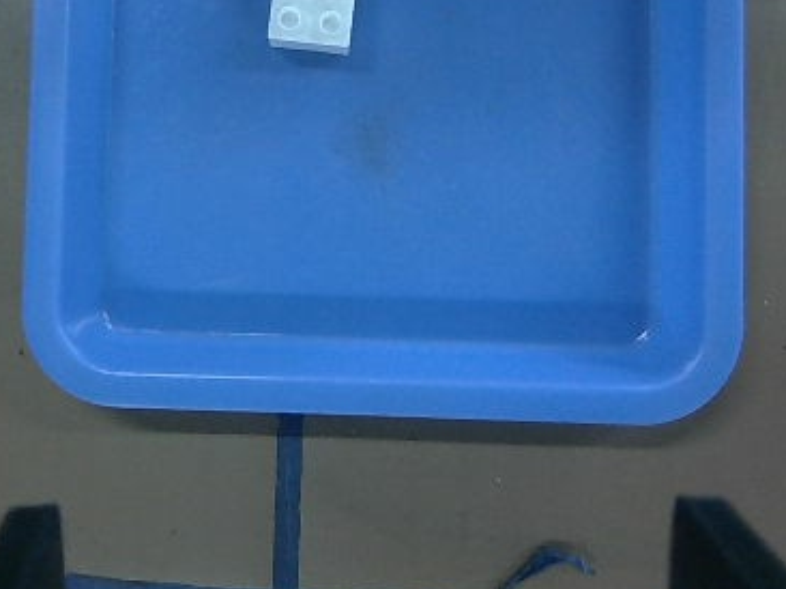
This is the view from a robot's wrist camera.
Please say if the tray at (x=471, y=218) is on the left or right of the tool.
right
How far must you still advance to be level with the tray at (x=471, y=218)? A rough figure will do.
roughly 9 inches
